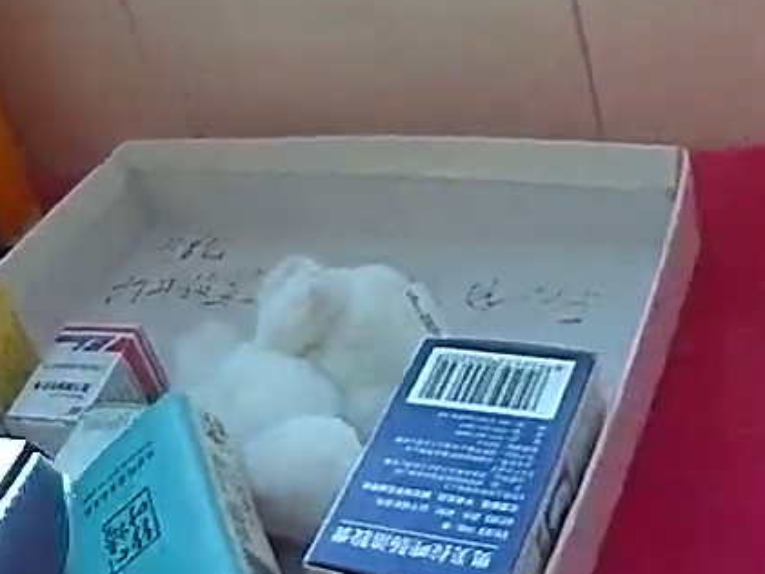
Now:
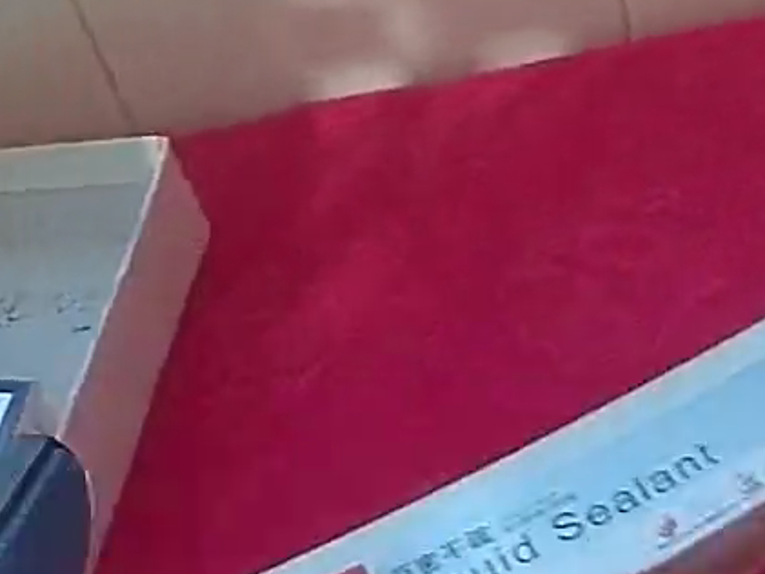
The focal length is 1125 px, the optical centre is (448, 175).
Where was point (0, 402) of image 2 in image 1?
[563, 369]
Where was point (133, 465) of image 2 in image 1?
[637, 454]
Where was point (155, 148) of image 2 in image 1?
[676, 157]
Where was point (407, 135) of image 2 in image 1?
out of view
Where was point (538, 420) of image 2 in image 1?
out of view
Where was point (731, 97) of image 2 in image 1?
out of view
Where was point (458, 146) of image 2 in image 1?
out of view
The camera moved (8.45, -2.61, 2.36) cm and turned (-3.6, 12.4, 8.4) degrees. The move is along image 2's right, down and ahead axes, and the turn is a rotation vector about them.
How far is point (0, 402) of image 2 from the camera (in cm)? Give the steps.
Same point in image 1: (563, 369)
Lens distortion: too large to triangulate
Depth ≈ 26.2 cm
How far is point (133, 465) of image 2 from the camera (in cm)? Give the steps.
Same point in image 1: (637, 454)
Lens distortion: too large to triangulate
Depth ≈ 30.7 cm
